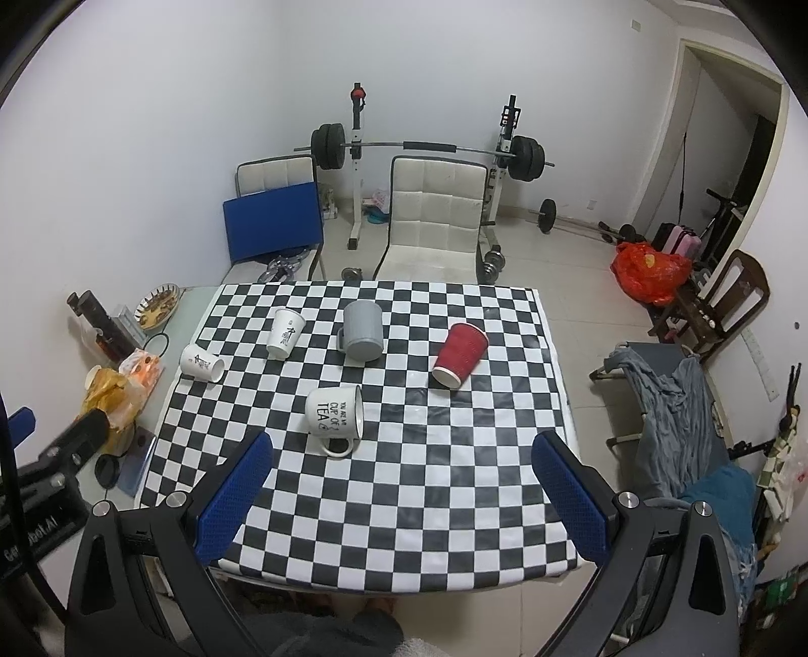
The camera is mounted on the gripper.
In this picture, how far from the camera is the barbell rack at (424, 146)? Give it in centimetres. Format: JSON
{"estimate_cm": 173.6}
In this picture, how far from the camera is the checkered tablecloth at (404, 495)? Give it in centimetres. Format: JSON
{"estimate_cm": 50.2}
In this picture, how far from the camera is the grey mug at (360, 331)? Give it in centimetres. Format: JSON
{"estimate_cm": 61.6}
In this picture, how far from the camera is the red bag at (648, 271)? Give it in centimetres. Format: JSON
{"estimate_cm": 170.7}
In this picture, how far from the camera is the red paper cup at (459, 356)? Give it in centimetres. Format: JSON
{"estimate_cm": 60.1}
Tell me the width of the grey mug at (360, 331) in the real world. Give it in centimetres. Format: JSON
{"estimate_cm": 8.2}
